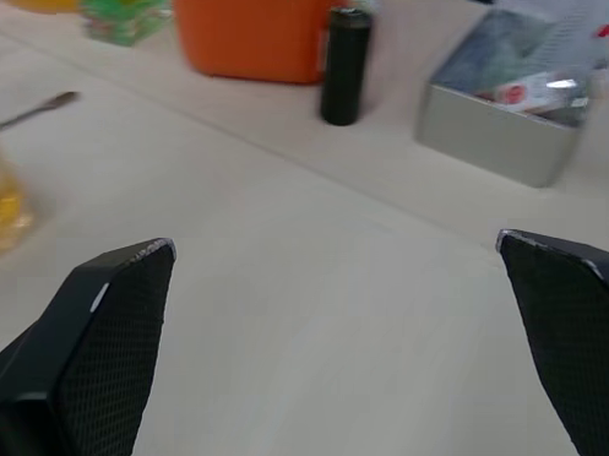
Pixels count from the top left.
[request] Guess how far the long spoon at (34, 110) is from the lens.
[reply] 39.7 cm.
[request] Does the gap between the lens and point (114, 65) exceed 18 cm?
[reply] yes
[request] Compute the norm of the vector from point (178, 70) to point (148, 387).
[reply] 42.6 cm
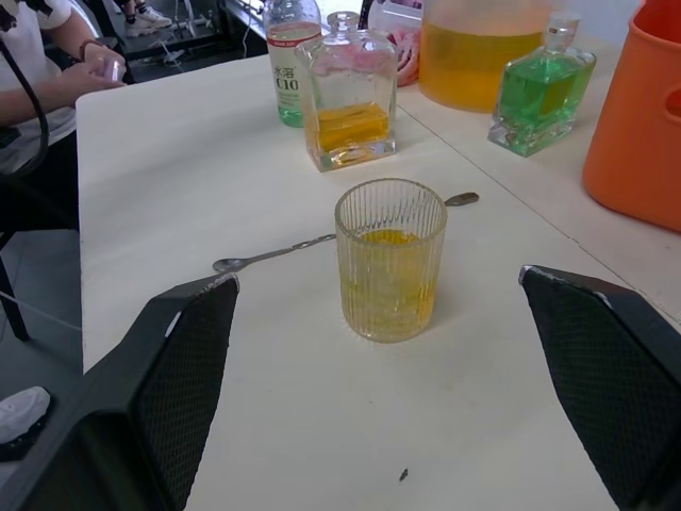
[request] Guess how far point (599, 164) is from the lens.
[reply] 36.8 cm.
[request] Does the gap between the lens and the seated person at (47, 64) exceed 38 cm?
[reply] yes
[request] Compute the norm of the vector from the little yellow-orange liquid at (387, 280) to the seated person at (47, 64).
[reply] 100.5 cm
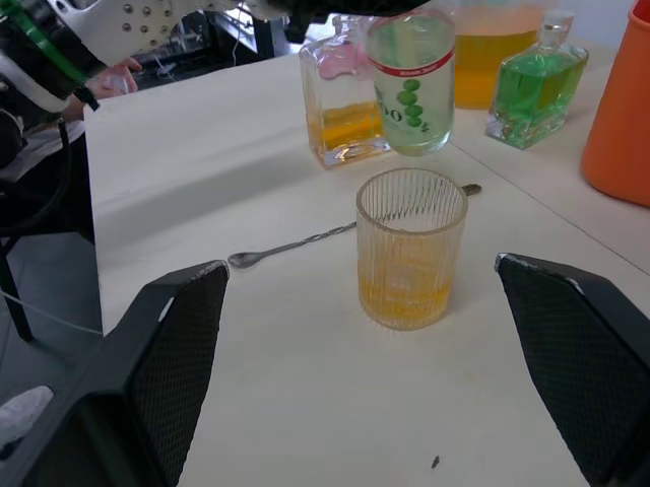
[request] Guess how far the small green bottle at (535, 80) is from the lens.
[reply] 41.0 cm.
[request] Does the gap between the lens and point (360, 163) exceed 87 cm?
[reply] no
[request] Compute the norm of the vector from the small green bottle at (535, 80) to point (386, 220).
[reply] 26.0 cm
